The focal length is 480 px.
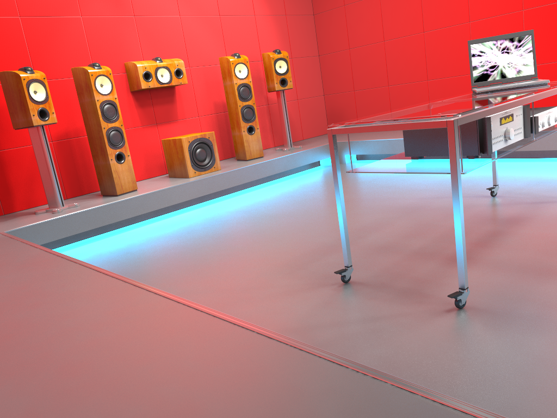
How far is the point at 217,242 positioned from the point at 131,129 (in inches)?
79.5

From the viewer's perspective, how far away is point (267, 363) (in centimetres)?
111

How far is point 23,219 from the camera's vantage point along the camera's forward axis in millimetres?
3507

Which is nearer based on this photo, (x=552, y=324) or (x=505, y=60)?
(x=552, y=324)

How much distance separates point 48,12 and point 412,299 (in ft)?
12.3

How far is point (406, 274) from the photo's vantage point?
212 cm

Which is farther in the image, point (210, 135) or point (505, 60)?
point (210, 135)

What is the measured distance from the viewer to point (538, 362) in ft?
4.48

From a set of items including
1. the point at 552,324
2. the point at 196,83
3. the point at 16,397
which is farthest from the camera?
the point at 196,83

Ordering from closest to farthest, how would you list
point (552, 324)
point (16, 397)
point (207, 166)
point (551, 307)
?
point (16, 397) < point (552, 324) < point (551, 307) < point (207, 166)

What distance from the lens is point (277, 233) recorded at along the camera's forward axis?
3.06 m

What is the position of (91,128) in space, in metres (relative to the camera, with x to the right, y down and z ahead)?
(-1.50, -0.64, 3.86)

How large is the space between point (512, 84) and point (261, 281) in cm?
162

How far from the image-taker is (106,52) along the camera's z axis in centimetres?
433

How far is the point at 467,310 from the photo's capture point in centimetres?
172

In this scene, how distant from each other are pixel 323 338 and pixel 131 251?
1875 mm

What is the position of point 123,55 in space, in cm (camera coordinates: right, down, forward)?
(-142, -141, 444)

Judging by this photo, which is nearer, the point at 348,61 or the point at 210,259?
the point at 210,259

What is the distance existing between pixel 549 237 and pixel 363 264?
2.90ft

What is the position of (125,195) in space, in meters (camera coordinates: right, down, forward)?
(-1.22, -0.11, 3.87)

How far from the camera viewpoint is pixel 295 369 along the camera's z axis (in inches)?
41.9

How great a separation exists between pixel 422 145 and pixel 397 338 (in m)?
0.85

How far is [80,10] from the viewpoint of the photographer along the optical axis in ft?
13.6
